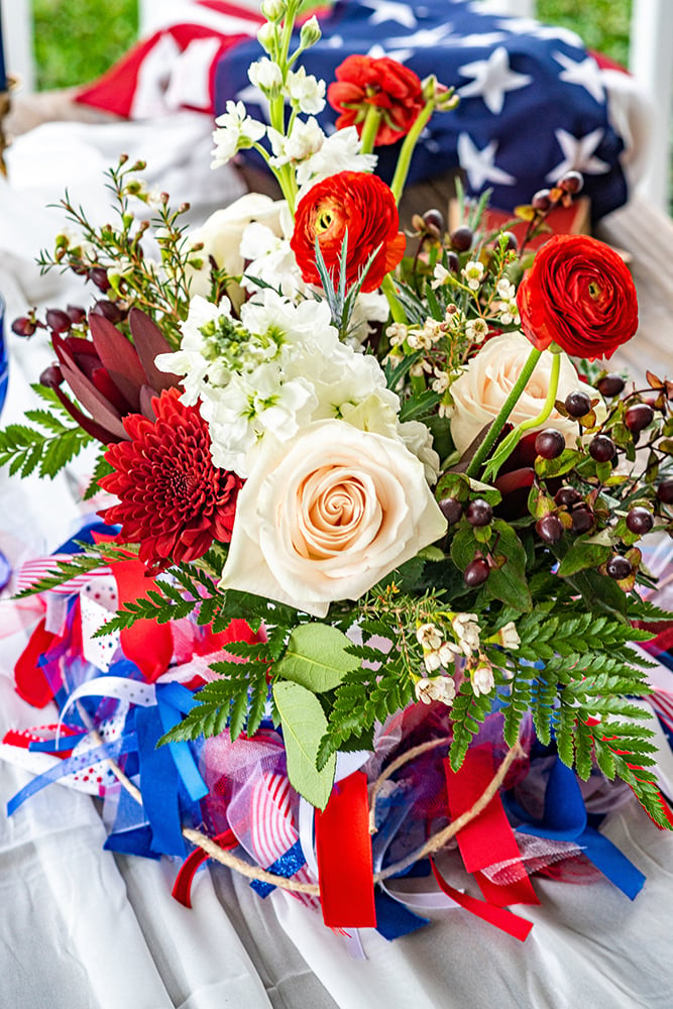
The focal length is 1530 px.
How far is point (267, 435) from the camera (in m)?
0.58
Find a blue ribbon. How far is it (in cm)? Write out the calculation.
Pixel: (577, 828)
Opposite edges: (509, 795), (639, 892)
Size in the image = √((639 - 509)² + (892 - 795)²) = 162 px
Physical size ≈ 7.4 cm
Distance from the camera = focal length × physical size / size in the image = 1530 × 7.4 / 162 = 69.9 cm
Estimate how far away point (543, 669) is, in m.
0.62
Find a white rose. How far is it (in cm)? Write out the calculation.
Pixel: (329, 517)
Opposite edges: (222, 575), (422, 468)
Size in the image = √((422 - 222)² + (575 - 468)²) = 227 px
Physical size ≈ 8.6 cm
Distance from the camera = focal length × physical size / size in the image = 1530 × 8.6 / 227 = 58.0 cm
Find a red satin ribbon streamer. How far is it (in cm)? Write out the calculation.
Pixel: (484, 829)
Opposite edges: (468, 751), (509, 904)
Size in the image = √((509 - 468)² + (904 - 751)²) = 158 px
Physical size ≈ 7.0 cm
Distance from the camera = focal length × physical size / size in the image = 1530 × 7.0 / 158 = 67.8 cm
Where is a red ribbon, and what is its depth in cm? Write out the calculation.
Pixel: (346, 856)
Opposite edges: (344, 779), (346, 926)
Size in the image = √((346 - 344)² + (926 - 779)²) = 147 px
Physical size ≈ 6.3 cm
Distance from the camera = focal length × physical size / size in the image = 1530 × 6.3 / 147 = 65.6 cm
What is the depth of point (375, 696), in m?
0.60
